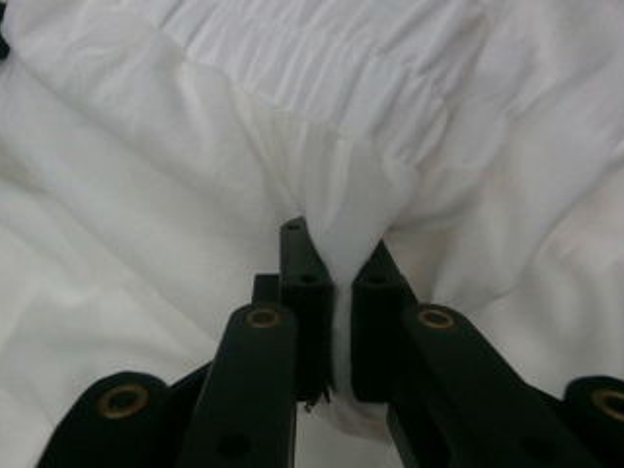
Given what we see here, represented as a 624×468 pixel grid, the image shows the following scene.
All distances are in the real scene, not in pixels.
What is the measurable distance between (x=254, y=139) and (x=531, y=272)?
0.09 metres

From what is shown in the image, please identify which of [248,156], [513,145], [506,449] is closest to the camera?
[506,449]

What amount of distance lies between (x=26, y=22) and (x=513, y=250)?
6.27 inches

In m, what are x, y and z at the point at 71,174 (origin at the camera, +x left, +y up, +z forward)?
(0.080, 0.020, 0.135)

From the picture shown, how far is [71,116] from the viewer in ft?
0.45

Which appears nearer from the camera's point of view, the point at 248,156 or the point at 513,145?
the point at 248,156

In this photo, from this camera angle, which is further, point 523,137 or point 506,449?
point 523,137

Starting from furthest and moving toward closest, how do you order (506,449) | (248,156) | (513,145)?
(513,145) > (248,156) > (506,449)

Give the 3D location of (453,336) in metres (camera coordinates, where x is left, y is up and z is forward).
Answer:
(-0.023, -0.017, 0.070)

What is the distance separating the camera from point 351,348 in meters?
0.08

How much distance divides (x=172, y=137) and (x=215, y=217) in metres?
0.03

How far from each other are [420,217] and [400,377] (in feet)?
0.23

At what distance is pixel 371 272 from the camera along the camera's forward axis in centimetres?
8.3

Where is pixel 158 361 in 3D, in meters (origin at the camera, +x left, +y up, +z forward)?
(0.047, -0.039, 0.128)

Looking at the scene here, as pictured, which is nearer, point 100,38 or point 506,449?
point 506,449

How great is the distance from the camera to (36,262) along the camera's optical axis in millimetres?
165

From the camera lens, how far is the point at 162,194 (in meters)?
0.13

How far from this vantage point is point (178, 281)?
12.2cm

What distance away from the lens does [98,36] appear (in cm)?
12.4

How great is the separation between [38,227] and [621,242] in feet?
0.69

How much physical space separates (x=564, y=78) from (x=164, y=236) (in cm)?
16.3

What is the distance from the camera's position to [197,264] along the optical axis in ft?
0.40

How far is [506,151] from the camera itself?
15.9 centimetres
